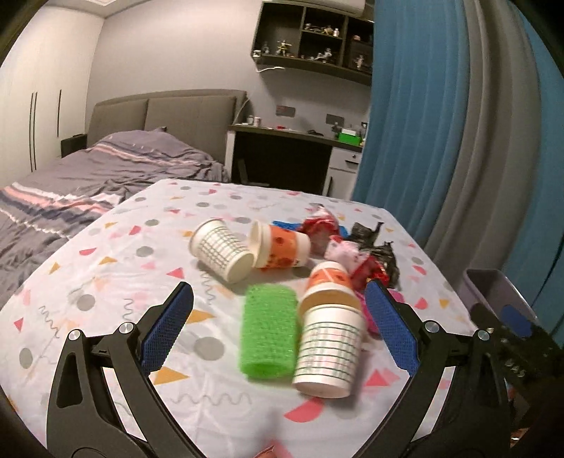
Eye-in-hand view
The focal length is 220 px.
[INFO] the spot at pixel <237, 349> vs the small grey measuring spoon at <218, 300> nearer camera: Not in view.
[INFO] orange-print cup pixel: <280, 248>
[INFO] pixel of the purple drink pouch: Purple drink pouch not found.
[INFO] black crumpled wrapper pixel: <385, 255>
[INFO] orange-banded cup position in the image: <331, 278>
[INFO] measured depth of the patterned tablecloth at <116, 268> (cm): 26.0
